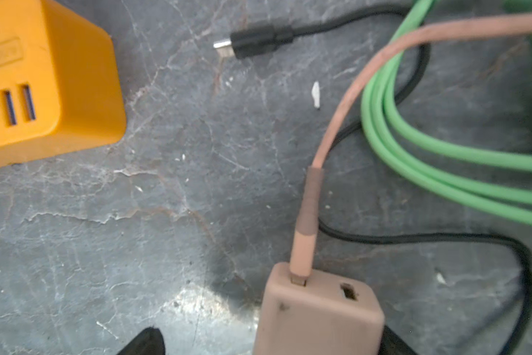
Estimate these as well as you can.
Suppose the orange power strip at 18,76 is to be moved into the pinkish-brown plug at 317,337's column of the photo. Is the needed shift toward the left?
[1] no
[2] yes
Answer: 1
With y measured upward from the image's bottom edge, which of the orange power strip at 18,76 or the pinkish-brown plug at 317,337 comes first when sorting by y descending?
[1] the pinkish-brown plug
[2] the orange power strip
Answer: 2
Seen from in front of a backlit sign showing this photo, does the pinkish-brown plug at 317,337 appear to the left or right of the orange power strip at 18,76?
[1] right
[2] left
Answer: 1
